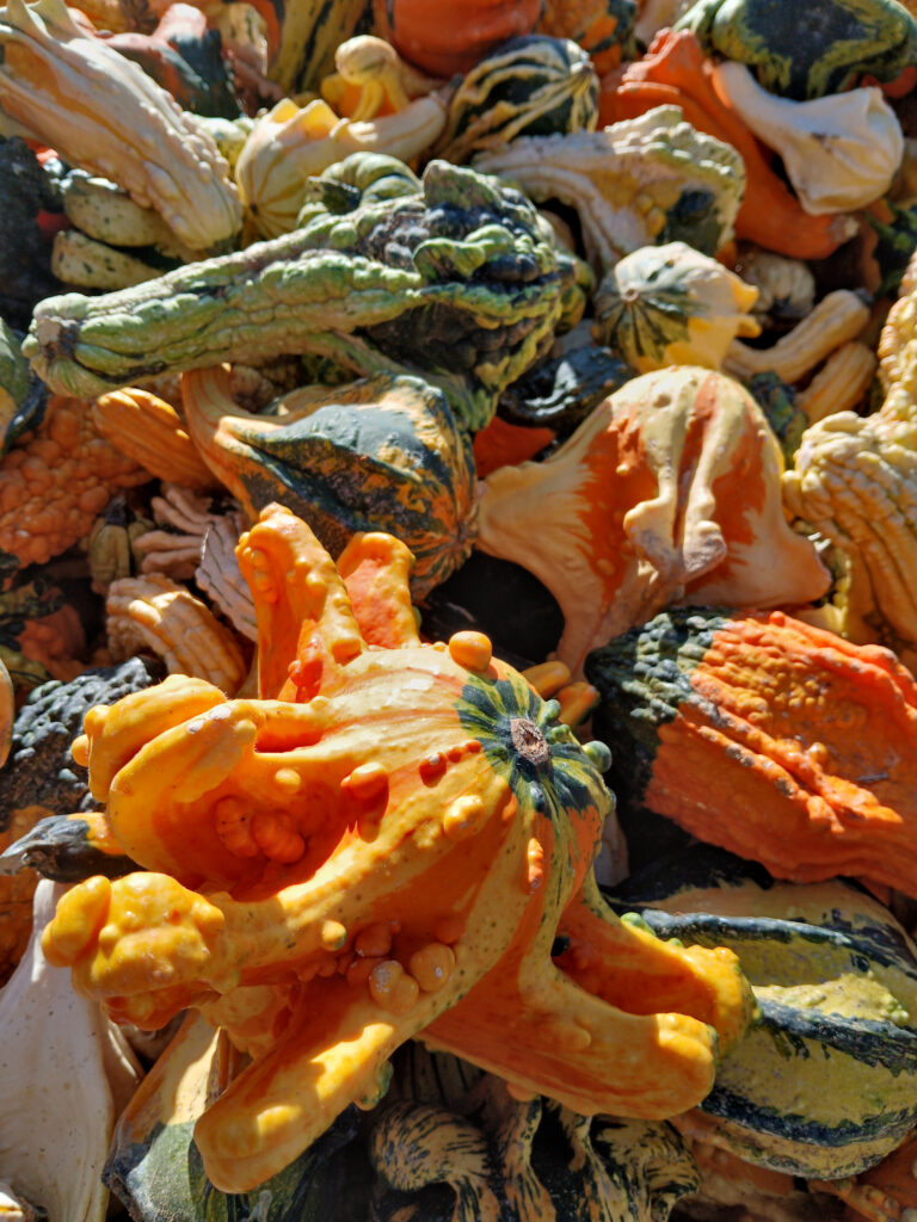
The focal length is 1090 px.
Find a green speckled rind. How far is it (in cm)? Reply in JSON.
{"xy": [337, 289], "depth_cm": 36.4}
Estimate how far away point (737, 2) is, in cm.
46.8
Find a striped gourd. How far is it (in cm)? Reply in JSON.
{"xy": [521, 97], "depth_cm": 44.3}
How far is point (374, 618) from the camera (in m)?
0.316
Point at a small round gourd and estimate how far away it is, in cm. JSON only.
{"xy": [672, 308], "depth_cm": 41.6}
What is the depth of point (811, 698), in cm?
35.1
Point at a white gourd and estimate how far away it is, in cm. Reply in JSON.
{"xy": [822, 141], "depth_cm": 45.6}
